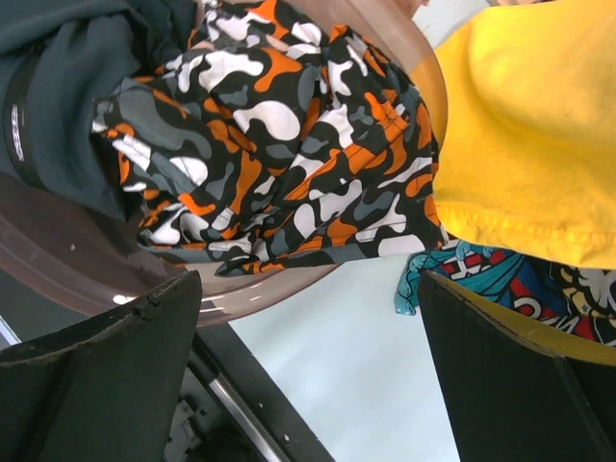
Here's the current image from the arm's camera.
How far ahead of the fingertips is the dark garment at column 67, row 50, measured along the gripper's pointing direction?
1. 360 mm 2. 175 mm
2
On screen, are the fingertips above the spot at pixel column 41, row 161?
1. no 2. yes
1
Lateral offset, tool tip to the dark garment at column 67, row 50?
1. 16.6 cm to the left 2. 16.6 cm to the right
1
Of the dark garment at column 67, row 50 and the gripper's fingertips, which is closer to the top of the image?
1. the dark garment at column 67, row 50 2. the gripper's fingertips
1
